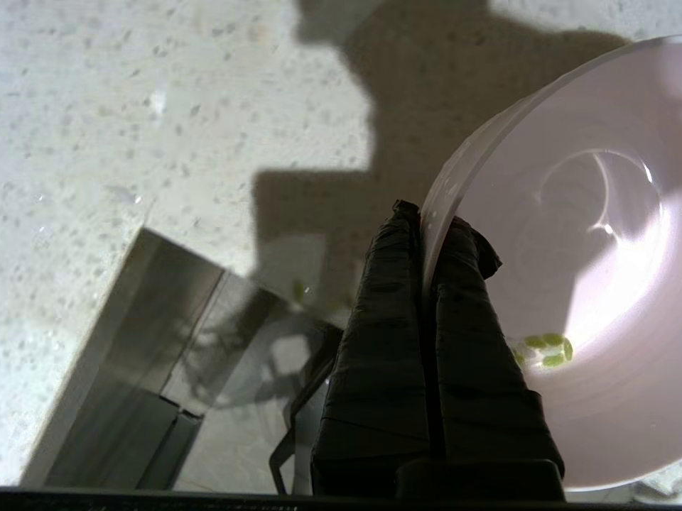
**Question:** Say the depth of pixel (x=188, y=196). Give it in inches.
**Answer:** 7.8 inches

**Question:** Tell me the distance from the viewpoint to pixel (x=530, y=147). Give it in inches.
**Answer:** 6.4 inches

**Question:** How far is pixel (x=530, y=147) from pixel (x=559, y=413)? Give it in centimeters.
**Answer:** 10.5 centimeters

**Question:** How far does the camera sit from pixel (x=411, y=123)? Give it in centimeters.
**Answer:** 19.3 centimeters

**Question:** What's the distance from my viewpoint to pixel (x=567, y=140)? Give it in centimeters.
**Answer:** 16.4 centimeters

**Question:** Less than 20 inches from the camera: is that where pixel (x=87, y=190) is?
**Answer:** yes

